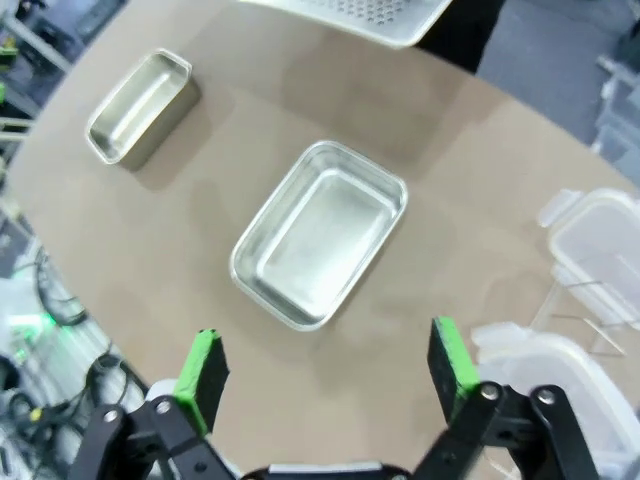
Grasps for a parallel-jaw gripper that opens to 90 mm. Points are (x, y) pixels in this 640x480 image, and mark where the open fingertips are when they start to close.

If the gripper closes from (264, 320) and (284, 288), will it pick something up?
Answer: Yes

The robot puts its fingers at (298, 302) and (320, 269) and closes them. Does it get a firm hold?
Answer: No

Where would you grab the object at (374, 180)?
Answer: [[357, 261], [376, 274]]

